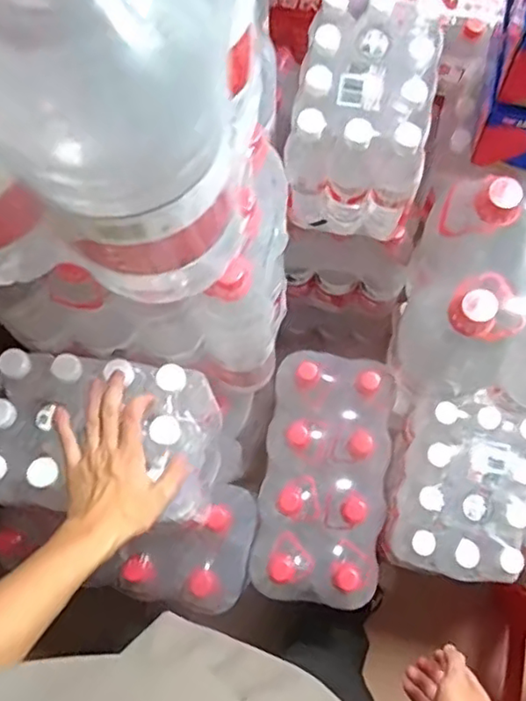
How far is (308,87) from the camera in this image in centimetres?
75.5

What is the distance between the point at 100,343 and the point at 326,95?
41.4 centimetres

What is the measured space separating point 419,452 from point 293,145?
46.7cm

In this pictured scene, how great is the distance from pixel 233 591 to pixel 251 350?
1.204 feet

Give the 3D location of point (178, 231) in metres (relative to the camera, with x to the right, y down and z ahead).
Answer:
(-0.063, -0.089, 0.456)

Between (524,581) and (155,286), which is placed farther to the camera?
(524,581)

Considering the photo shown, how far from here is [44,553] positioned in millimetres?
528

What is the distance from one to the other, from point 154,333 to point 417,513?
456 millimetres

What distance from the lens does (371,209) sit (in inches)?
33.66

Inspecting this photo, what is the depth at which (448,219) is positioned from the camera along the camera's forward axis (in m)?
0.86

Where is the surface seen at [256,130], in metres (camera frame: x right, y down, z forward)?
(-0.006, -0.229, 0.633)

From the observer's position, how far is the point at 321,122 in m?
0.73

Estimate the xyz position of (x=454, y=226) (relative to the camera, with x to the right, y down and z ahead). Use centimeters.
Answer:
(27.3, -17.7, 84.7)

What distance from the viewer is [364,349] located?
140.7cm

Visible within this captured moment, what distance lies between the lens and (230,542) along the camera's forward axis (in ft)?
2.84

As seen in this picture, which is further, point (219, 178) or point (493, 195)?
point (493, 195)

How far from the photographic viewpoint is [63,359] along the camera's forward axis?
2.247 ft

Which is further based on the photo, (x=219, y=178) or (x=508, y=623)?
(x=508, y=623)

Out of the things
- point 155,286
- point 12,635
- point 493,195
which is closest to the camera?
point 12,635

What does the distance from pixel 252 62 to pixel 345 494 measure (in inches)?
22.24

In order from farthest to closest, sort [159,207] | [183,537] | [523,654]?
[523,654] > [183,537] > [159,207]

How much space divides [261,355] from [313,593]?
0.37 meters

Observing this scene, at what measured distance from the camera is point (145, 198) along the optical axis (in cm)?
41.2
